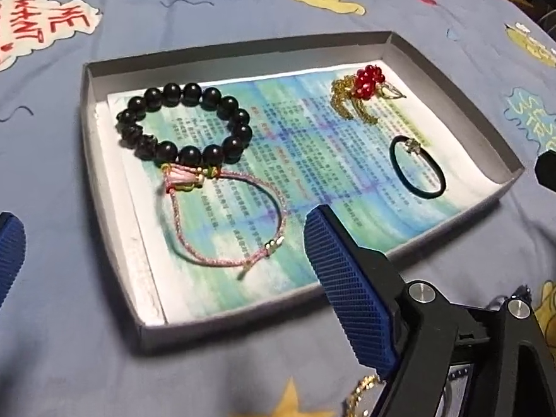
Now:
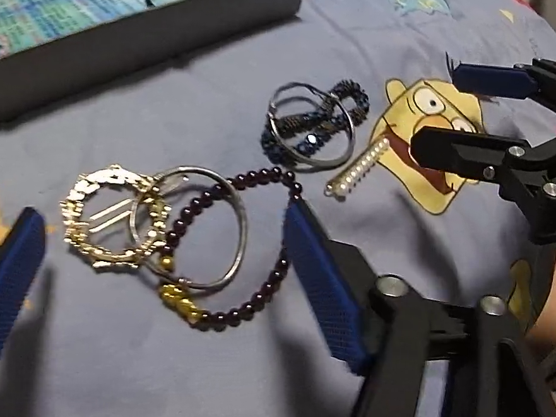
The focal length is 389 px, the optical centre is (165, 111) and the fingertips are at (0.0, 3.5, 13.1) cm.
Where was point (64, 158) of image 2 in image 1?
[348, 355]
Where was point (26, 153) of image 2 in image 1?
[317, 348]
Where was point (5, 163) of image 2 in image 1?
[300, 356]
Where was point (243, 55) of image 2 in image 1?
[467, 254]
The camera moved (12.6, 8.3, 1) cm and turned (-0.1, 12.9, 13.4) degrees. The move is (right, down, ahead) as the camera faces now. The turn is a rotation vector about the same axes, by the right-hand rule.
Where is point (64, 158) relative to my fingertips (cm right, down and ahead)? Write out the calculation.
Match in image 1: (348, 355)
Lens distortion: too large to triangulate
Depth by eye ≈ 16.3 cm
Right of the camera ≈ -4.4 cm
Down from the camera ≈ 2.0 cm
From the fingertips = (right, down, depth) - fingertips = (-4.4, 2.0, 16.3) - (0.0, 3.5, 13.1) = (-4.4, -1.5, 3.2) cm
Would the fingertips close on that exact spot? no
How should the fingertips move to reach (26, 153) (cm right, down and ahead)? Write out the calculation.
Match in image 1: (317, 348)
Lens distortion: too large to triangulate
Depth by eye ≈ 16.3 cm
Right of the camera ≈ -6.2 cm
Down from the camera ≈ 1.9 cm
From the fingertips = (right, down, depth) - fingertips = (-6.2, 1.9, 16.3) - (0.0, 3.5, 13.1) = (-6.2, -1.6, 3.2) cm
Would the fingertips close on that exact spot? no
